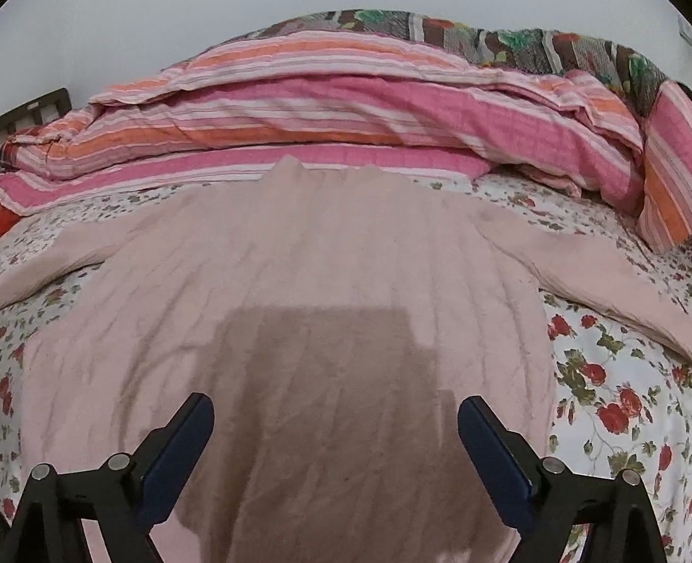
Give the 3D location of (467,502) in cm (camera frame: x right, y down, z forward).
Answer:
(5.1, 8.9, 9.9)

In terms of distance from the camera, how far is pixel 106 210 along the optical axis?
1.231 feet

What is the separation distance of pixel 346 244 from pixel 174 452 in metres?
0.194

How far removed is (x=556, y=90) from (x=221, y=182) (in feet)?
1.786

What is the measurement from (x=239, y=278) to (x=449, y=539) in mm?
195

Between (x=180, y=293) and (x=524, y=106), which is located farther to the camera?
(x=524, y=106)

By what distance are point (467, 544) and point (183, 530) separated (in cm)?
12.0

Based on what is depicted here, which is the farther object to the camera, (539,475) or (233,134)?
(233,134)

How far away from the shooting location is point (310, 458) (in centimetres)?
11.4

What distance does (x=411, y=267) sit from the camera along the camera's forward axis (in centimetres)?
21.5

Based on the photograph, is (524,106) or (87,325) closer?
(87,325)

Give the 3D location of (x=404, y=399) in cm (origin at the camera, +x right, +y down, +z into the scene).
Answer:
(2.7, 5.2, 13.3)

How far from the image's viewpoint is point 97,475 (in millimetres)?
48

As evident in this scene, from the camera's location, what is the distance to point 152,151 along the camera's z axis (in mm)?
488

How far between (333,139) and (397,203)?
8.50 inches

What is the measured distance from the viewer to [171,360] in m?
0.151

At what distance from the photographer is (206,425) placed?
0.092 metres

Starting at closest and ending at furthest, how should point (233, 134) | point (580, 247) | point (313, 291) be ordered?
point (313, 291) < point (580, 247) < point (233, 134)

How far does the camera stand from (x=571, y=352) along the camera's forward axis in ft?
0.507

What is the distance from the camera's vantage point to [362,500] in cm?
10.4

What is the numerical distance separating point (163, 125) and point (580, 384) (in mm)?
644

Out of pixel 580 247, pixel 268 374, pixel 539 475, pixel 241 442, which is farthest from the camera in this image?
pixel 580 247

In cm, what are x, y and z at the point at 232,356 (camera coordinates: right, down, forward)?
(-5.8, 3.7, 15.0)
